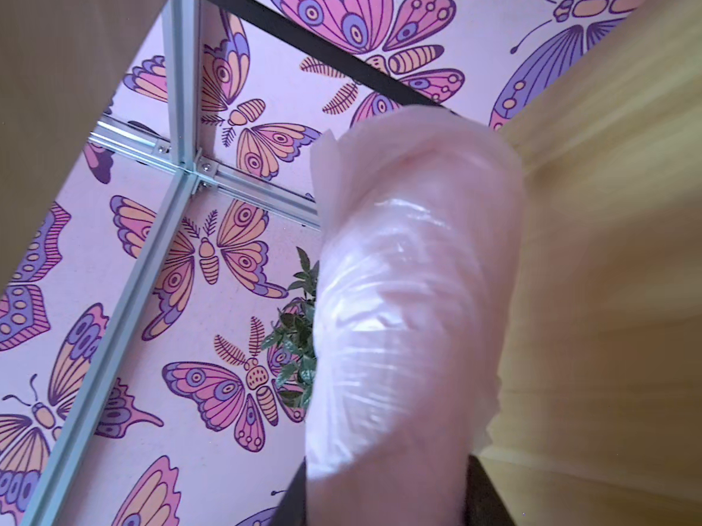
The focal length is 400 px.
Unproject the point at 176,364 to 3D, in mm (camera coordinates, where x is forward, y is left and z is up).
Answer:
(583, 237, -130)

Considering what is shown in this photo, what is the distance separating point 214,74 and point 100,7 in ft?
1.278

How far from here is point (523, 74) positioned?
37.9 cm

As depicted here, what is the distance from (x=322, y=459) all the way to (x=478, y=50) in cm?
38.7

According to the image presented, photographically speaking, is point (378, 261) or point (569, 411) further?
point (569, 411)

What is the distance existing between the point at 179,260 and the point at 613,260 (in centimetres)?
60.3

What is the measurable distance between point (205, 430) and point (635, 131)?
59.2 cm

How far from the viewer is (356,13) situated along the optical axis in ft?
1.220

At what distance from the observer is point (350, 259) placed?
0.316ft

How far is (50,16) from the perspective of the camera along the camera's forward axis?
4.30 inches

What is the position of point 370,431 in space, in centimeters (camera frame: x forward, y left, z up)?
(8.0, -0.4, -3.1)

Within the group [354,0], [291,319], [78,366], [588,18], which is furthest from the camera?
[78,366]

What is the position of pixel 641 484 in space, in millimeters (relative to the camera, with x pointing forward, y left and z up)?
(91, -70, -49)

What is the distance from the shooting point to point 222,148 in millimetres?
615

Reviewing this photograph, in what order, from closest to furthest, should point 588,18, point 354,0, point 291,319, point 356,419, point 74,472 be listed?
point 356,419 < point 588,18 < point 354,0 < point 291,319 < point 74,472

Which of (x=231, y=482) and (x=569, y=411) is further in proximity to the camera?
(x=231, y=482)

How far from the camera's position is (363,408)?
82 mm

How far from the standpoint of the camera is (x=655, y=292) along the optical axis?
0.325 feet

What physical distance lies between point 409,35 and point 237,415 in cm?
50.4

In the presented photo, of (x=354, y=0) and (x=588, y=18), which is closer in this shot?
(x=588, y=18)

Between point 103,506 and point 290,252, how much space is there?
0.385 metres

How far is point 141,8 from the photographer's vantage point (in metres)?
0.156

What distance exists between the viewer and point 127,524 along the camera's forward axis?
20.44 inches
